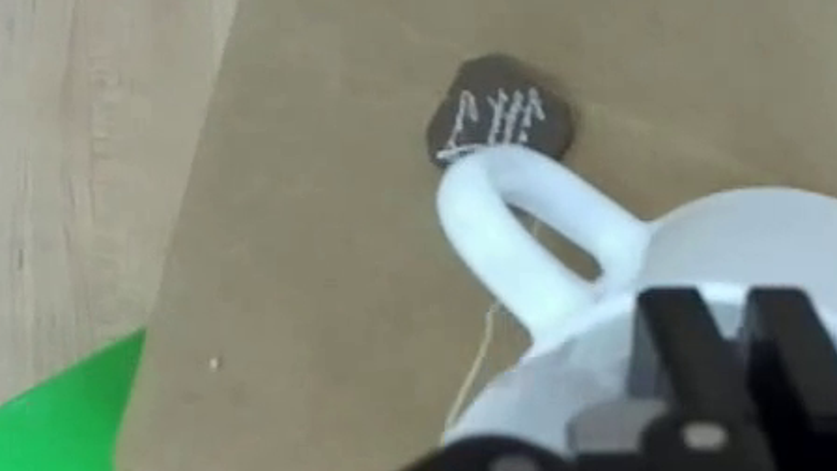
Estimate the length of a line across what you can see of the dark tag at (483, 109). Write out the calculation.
Real span ~ 3.1 cm
Opposite edges: (432, 114), (571, 103)
Span in pixels = sqrt((571 - 432)**2 + (114 - 103)**2) = 139 px
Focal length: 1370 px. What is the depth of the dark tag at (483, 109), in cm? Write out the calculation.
Depth = focal length * real span / span in pixels = 1370 * 3.1 / 139 = 30.6 cm
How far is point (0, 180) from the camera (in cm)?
43.7
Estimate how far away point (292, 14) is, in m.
0.303
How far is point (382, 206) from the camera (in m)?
0.306
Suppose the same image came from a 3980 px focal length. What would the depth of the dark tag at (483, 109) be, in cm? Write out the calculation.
Depth = focal length * real span / span in pixels = 3980 * 3.1 / 139 = 88.8 cm
